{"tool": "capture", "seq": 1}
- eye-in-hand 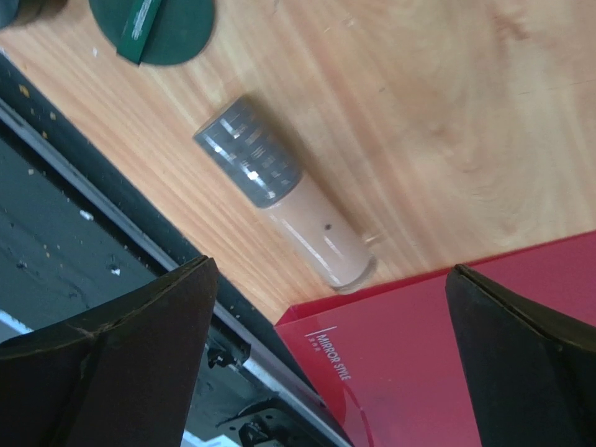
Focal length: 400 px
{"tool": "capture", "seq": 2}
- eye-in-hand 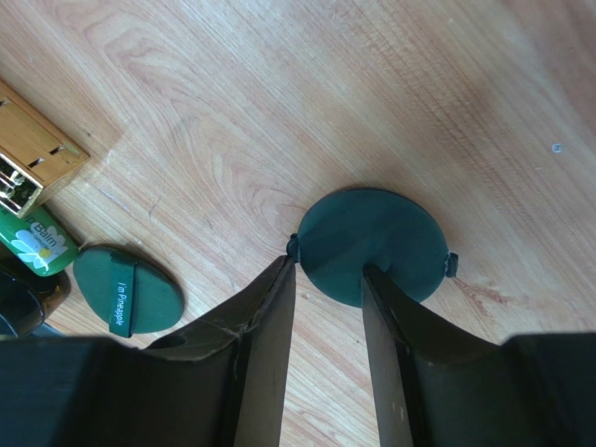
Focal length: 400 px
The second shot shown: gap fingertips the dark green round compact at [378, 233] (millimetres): 27
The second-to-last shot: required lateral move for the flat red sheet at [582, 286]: right
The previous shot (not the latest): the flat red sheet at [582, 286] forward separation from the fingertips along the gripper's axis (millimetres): 49
